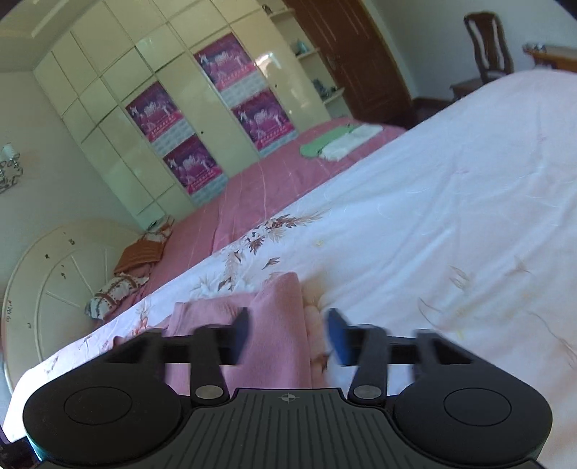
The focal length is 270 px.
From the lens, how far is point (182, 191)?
2.31m

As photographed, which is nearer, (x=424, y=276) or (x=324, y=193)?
(x=424, y=276)

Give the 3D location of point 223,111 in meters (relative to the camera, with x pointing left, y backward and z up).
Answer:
(0.567, -2.038, 1.185)

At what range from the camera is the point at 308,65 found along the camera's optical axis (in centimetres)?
227.4

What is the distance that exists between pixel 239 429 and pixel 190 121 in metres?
2.43

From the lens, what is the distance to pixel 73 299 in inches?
46.76

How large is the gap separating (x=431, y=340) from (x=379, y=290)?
129 millimetres

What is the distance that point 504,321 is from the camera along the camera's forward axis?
126 millimetres

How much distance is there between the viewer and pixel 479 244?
176mm

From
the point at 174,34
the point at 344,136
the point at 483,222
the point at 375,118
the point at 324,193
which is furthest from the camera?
the point at 375,118

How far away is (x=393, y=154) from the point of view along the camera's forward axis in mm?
343

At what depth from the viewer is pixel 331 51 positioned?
87.94 inches

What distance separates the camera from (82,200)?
1669 mm

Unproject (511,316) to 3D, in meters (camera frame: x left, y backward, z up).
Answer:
(-0.141, -0.125, -0.042)

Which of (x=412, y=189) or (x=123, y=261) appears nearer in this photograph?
(x=412, y=189)

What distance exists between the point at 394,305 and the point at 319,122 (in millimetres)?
2374

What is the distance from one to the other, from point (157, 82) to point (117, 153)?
2.420ft

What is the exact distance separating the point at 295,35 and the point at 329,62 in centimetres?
46.2

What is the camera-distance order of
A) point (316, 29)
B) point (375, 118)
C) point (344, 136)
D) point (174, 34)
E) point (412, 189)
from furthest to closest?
1. point (375, 118)
2. point (316, 29)
3. point (174, 34)
4. point (344, 136)
5. point (412, 189)

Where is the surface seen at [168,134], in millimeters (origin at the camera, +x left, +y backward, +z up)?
(1057, -2028, 1016)

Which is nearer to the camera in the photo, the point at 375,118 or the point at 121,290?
the point at 121,290

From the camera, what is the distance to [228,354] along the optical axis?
0.09 meters

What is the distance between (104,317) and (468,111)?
5.252 feet
